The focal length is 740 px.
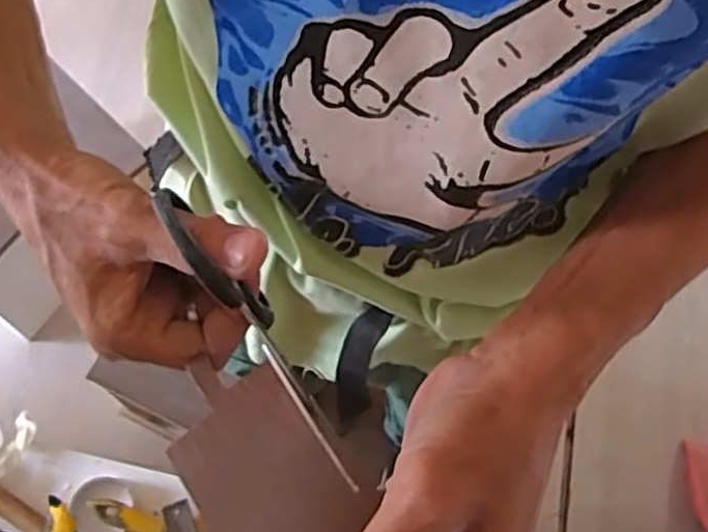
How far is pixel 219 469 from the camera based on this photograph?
275 millimetres

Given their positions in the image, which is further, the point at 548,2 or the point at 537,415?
the point at 537,415

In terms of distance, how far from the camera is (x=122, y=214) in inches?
11.04

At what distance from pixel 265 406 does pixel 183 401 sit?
1.10m

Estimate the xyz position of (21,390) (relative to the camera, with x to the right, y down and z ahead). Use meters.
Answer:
(-0.799, 0.298, 1.744)

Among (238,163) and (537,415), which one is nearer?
(537,415)

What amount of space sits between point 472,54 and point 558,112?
3.5 centimetres

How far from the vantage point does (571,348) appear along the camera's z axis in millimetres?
274

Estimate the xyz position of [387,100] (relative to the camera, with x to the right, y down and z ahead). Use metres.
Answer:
(0.012, -0.062, 0.279)

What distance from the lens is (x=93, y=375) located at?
4.362ft

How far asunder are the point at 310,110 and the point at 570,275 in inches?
4.94

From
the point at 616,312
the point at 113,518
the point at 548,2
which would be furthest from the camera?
the point at 113,518

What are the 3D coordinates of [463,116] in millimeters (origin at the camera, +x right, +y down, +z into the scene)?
(39, -54, 268)

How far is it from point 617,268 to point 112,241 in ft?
0.65

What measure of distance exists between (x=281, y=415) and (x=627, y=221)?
165 millimetres

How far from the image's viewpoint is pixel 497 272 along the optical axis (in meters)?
0.40

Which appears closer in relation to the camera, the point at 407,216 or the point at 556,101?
the point at 556,101

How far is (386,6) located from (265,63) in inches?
2.62

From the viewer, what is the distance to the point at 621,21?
21.4 centimetres

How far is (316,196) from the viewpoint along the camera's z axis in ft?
1.10

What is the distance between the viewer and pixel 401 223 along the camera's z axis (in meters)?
0.33

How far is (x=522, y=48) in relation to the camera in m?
0.23

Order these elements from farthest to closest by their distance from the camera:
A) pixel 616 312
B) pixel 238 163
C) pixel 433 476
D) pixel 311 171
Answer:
pixel 238 163, pixel 311 171, pixel 616 312, pixel 433 476
